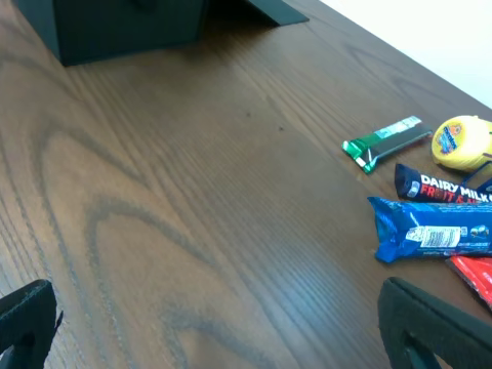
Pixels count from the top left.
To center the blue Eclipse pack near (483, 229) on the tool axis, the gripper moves 21.7 centimetres to the right and 7.3 centimetres down.
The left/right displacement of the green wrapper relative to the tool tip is 15.3 centimetres to the right.
